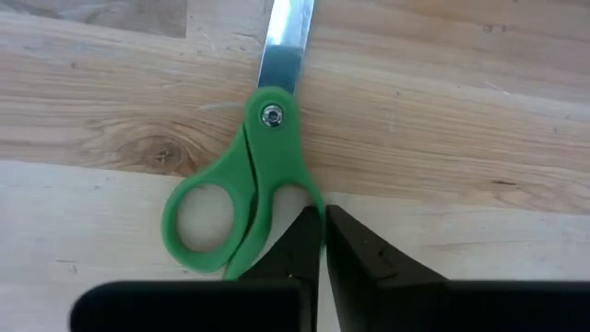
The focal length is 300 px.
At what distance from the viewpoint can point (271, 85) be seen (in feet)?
0.28

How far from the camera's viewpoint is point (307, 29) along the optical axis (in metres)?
0.08

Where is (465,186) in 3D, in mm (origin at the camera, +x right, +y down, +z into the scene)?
(53, 6, 94)

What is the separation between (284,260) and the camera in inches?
2.58

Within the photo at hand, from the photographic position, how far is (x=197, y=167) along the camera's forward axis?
0.300 feet

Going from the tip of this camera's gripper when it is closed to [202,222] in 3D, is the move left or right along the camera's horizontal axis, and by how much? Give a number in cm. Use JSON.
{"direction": "left", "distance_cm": 4.1}

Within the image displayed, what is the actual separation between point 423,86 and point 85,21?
97 mm

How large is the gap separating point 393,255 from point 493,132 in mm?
60

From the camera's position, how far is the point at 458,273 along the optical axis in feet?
0.34

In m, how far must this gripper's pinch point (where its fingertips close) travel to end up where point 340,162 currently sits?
0.03

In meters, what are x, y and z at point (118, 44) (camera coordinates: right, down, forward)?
(-0.049, -0.034, 0.081)

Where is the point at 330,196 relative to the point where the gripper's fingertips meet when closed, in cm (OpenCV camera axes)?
(0.1, -1.0, -1.2)

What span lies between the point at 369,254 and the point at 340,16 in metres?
0.07

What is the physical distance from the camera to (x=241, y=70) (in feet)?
0.28

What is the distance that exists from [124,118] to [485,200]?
114mm

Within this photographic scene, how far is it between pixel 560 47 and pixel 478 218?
0.191 ft

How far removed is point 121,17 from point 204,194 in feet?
0.18

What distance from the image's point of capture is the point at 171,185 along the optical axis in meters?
0.09

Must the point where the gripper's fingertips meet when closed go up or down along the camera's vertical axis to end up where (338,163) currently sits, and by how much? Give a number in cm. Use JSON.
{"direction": "up", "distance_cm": 2.1}

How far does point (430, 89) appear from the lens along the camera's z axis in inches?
3.60

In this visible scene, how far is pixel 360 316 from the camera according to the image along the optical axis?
2.55 inches

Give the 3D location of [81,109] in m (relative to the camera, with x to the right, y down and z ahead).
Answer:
(-0.061, -0.017, 0.084)
